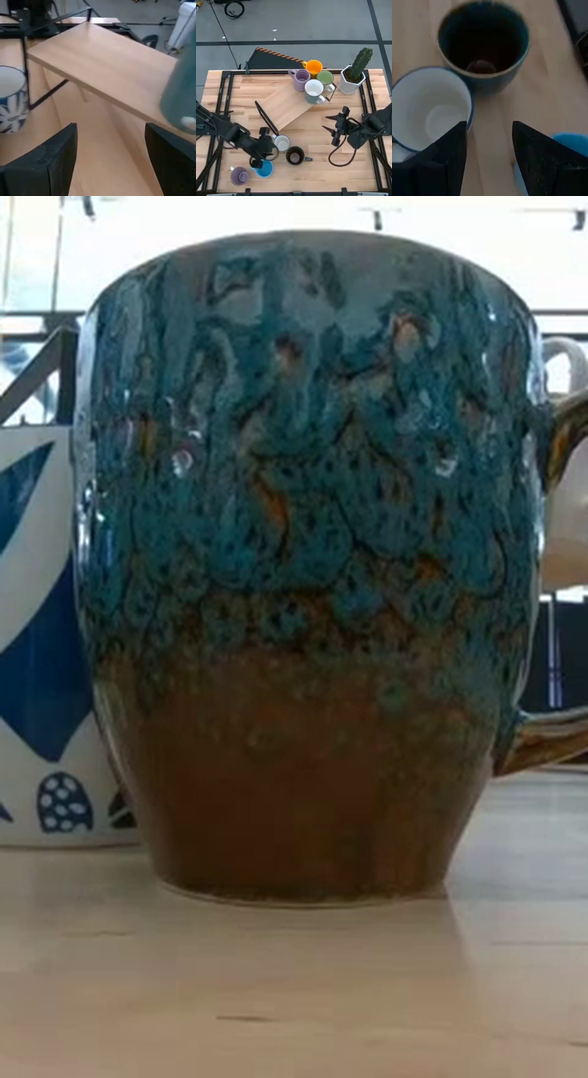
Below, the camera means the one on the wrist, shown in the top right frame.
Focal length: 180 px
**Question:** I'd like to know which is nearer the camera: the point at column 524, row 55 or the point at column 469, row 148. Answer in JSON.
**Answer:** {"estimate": "point at column 524, row 55"}

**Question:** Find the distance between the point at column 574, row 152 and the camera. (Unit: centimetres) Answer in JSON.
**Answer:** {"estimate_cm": 7.0}

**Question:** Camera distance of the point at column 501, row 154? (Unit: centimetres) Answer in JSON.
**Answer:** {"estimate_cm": 25.8}

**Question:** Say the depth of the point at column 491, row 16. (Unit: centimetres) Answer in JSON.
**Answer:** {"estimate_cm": 21.8}

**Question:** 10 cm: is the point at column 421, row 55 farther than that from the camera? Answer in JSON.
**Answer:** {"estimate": true}

